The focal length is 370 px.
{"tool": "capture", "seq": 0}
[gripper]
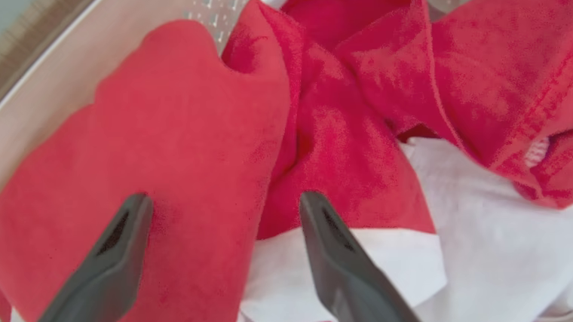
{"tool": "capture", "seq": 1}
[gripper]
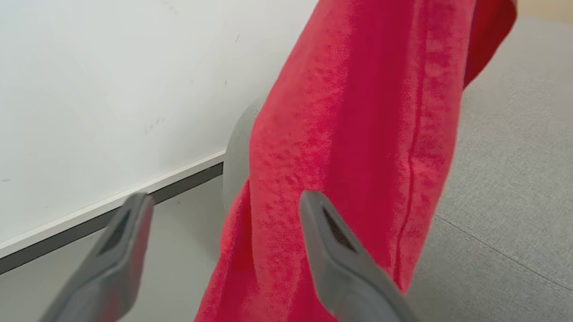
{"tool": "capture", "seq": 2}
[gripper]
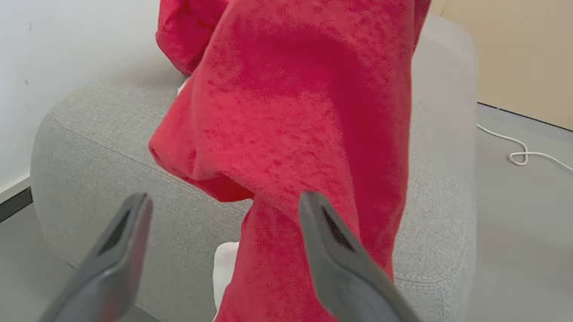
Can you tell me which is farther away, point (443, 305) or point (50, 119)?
point (50, 119)

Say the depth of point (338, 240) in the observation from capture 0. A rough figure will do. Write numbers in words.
eighty-eight millimetres

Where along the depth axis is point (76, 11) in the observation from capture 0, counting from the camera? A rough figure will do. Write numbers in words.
one hundred twenty-five millimetres

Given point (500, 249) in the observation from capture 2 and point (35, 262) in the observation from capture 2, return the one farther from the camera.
point (500, 249) in the observation from capture 2

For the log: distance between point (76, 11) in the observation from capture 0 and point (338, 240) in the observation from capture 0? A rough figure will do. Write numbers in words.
one hundred twenty-two millimetres

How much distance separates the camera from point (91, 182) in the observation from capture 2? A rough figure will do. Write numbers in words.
four hundred four millimetres

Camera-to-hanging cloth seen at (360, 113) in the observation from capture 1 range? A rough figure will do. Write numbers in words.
one hundred fifty-one millimetres

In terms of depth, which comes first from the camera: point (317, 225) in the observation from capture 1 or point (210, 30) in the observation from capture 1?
point (317, 225) in the observation from capture 1

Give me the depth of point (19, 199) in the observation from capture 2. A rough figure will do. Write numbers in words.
six hundred seventy-six millimetres

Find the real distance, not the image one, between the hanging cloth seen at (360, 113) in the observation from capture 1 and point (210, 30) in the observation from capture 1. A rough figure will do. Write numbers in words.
six hundred seventy-five millimetres

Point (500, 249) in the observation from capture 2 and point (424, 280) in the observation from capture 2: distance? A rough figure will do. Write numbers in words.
seven hundred one millimetres

